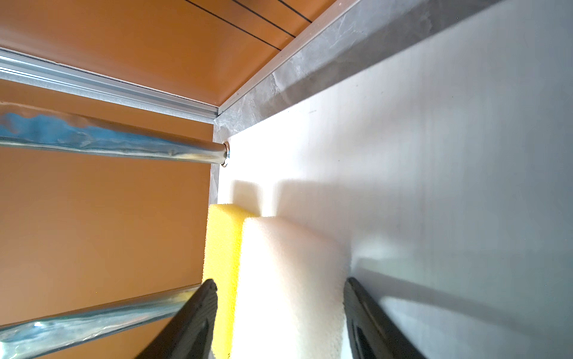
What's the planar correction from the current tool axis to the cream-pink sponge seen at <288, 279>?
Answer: Approximately 0.2 inches right and 0.1 inches up.
